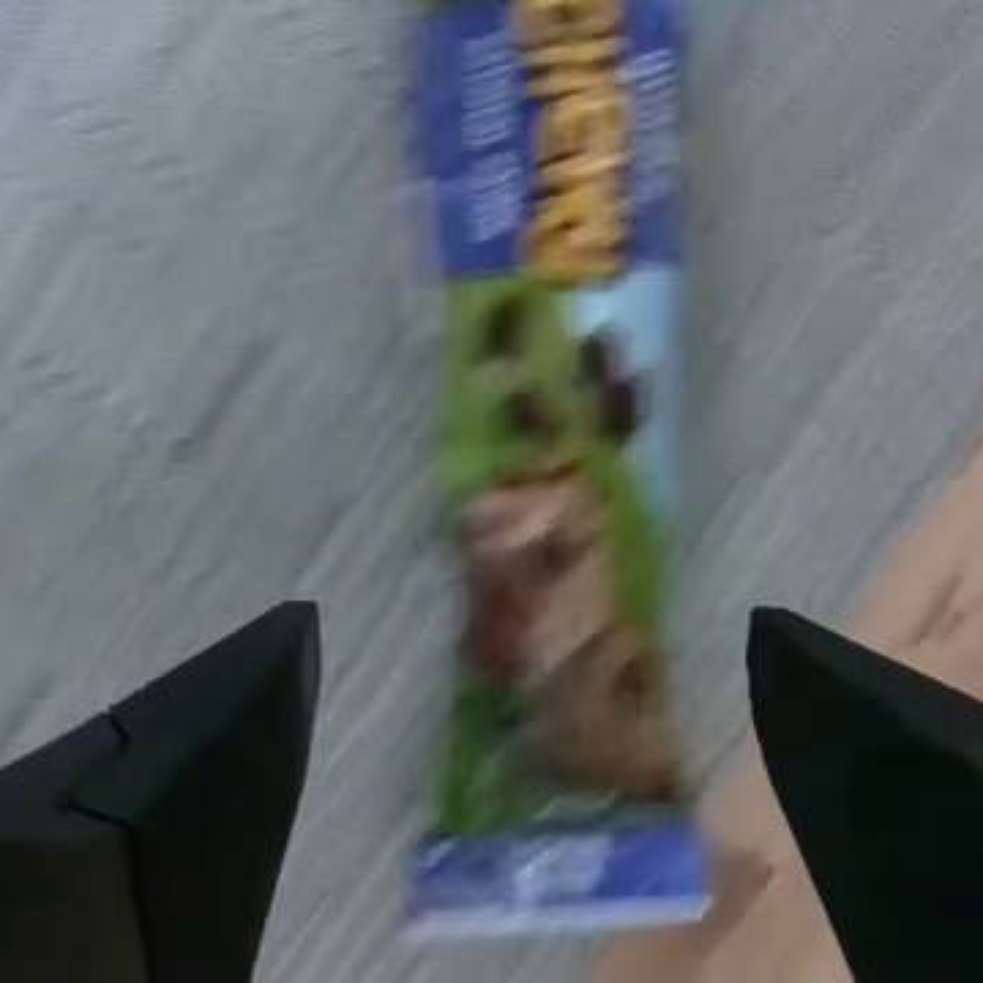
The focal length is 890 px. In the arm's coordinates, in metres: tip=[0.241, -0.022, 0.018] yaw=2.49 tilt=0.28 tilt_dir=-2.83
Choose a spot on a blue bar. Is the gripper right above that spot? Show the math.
Blue bar: at (558, 465)
Where the gripper would land: (546, 650)
Error right in the picture ≈ 0.002 m
Error up in the picture ≈ 0.023 m
Picture right, in the arm's axes = (cos(yaw), sin(yaw)) = (cos(2.49), sin(2.49)) = (-0.795, 0.606)
Picture up, in the arm's axes = (-sin(yaw), cos(yaw)) = (-0.606, -0.795)
Move = error right × picture right + error up × picture up = 0.002 × (-0.795, 0.606) + 0.023 × (-0.606, -0.795) = (-0.016, -0.017) m
Target = tip + move = (0.241, -0.022) + (-0.016, -0.017) = (0.225, -0.039) m
Distance to move = √((-0.016)² + (-0.017)²) = 0.023 m
Lined up (within 0.02 m)? 0.023 ≥ 0.02, so no
